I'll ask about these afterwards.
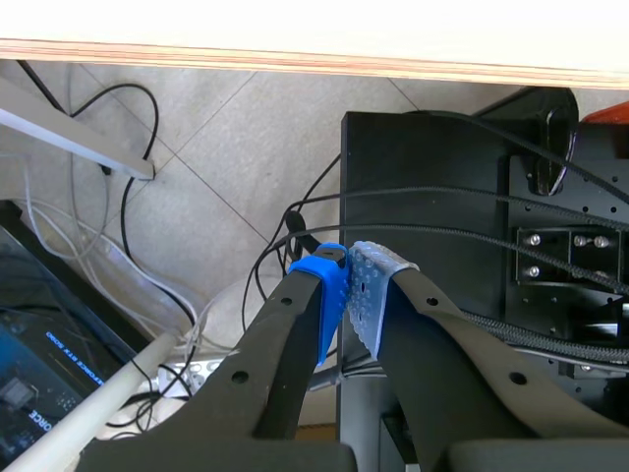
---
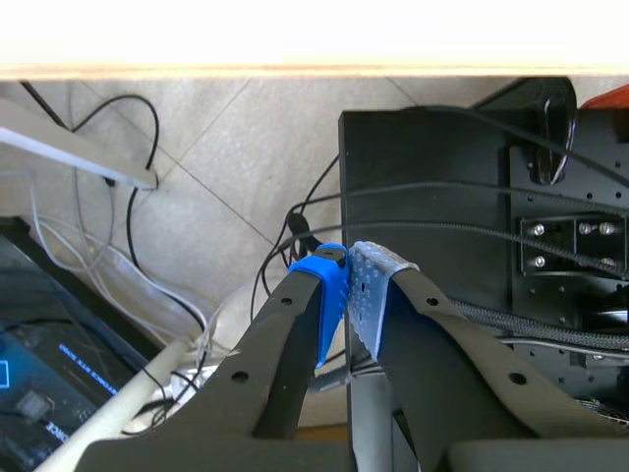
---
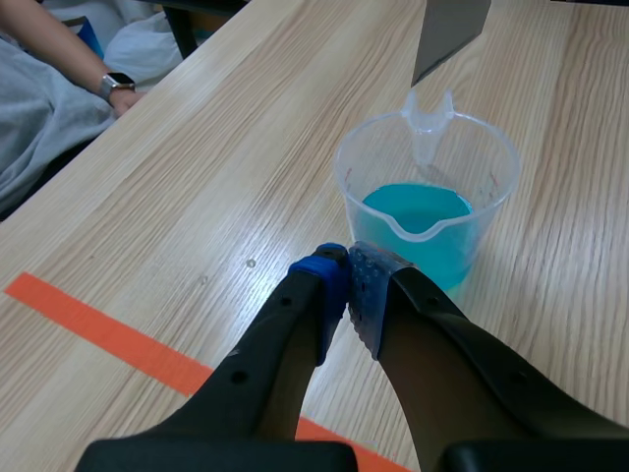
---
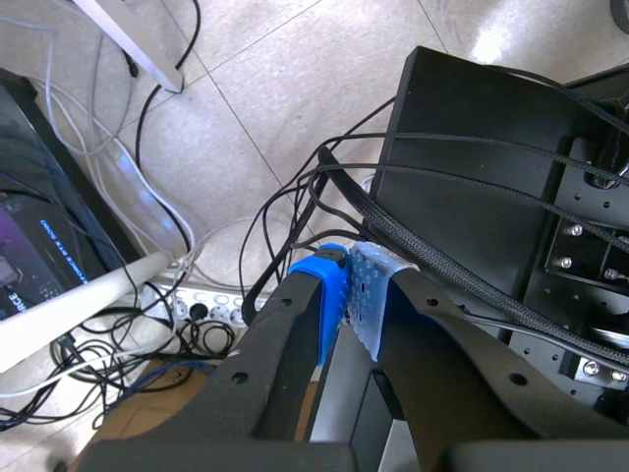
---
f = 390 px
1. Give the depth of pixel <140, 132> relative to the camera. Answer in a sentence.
I'd estimate 78.2 cm.
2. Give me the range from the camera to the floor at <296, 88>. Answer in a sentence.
The camera is 79.7 cm from the floor at <296, 88>.
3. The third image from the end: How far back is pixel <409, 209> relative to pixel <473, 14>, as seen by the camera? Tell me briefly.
by 23.4 cm
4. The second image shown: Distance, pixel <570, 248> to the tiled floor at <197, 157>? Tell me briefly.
Roughly 71.3 cm in a straight line.
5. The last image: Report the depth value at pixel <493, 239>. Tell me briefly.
35.5 cm from the camera.
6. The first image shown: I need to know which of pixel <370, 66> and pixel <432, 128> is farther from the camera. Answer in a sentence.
Pixel <432, 128> is further.
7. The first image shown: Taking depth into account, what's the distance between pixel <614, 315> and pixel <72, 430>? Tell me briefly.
Roughly 55.7 cm in a straight line.
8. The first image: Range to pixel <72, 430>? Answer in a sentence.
It's 39.7 cm away.
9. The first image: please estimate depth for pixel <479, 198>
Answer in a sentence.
Pixel <479, 198> sits about 37.4 cm away.
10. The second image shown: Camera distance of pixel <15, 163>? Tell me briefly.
Roughly 80.1 cm.
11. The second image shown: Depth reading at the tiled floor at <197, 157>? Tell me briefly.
About 83.4 cm.
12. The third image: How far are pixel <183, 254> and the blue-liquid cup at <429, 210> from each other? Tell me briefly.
About 18.1 cm apart.
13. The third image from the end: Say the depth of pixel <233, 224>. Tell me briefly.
Depth: 84.3 cm.
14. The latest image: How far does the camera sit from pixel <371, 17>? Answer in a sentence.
That's 79.0 cm.
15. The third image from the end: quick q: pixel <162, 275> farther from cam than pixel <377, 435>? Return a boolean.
true
